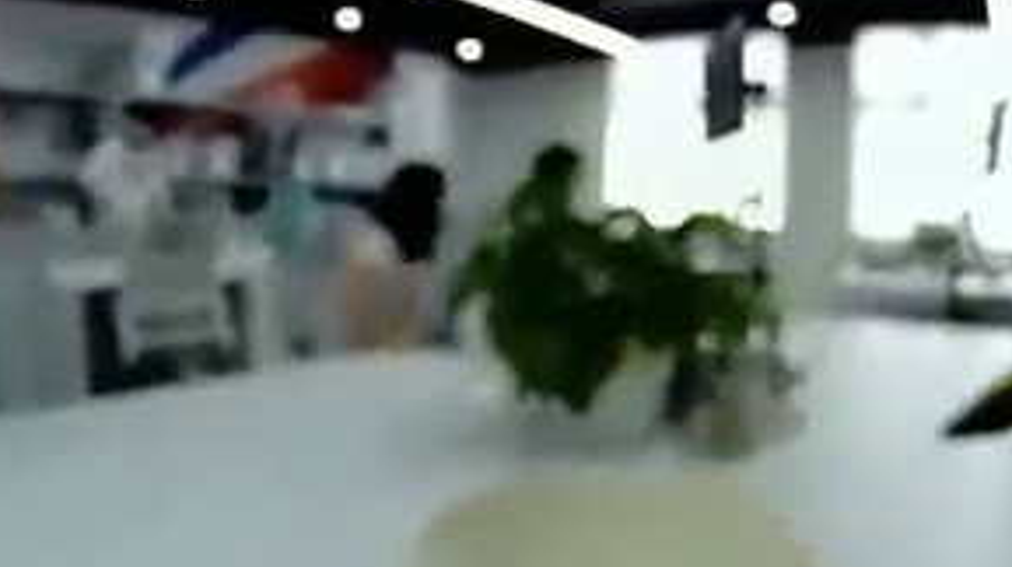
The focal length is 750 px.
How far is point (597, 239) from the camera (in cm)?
82.5
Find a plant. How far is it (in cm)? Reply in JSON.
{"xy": [579, 292], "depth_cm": 76.2}
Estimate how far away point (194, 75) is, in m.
4.914
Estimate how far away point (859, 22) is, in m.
5.273
